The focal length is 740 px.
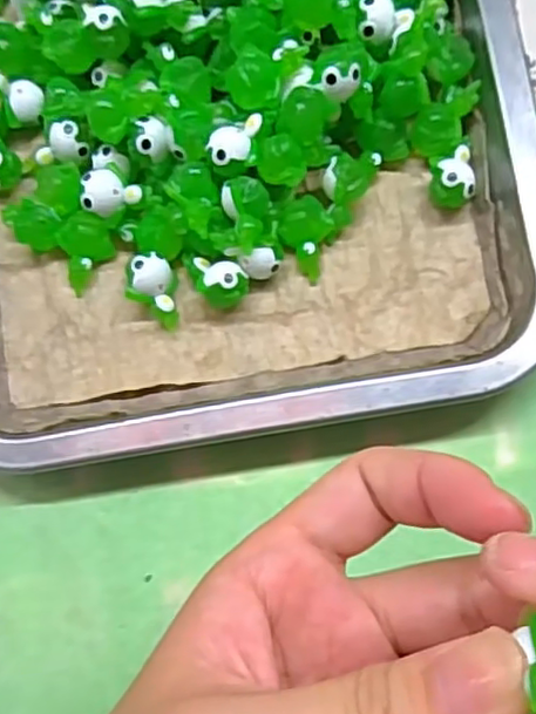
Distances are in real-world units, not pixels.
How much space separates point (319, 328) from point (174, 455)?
0.214 feet

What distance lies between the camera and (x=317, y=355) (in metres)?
0.25

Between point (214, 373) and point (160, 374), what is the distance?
0.02m

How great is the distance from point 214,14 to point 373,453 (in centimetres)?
16.9

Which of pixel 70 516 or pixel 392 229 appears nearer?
pixel 70 516

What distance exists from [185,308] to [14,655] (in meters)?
0.13

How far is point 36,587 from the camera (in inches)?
9.31

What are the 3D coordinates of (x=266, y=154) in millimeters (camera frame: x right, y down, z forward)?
(-1, -61, 244)

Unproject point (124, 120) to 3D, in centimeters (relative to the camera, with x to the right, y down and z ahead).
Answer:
(-4.6, -7.3, 25.1)

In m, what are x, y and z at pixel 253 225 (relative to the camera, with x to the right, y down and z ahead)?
(-0.005, -0.040, 0.245)

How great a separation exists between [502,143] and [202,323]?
11.3 centimetres

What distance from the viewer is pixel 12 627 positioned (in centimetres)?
23.3

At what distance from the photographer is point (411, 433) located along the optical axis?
0.814 ft

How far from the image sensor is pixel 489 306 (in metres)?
0.25

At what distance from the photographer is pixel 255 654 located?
143 millimetres

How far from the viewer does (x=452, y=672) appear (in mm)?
117

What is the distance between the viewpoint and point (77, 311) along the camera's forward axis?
0.26 metres

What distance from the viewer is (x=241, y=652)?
0.468 ft

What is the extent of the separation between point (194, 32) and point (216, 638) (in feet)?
0.65
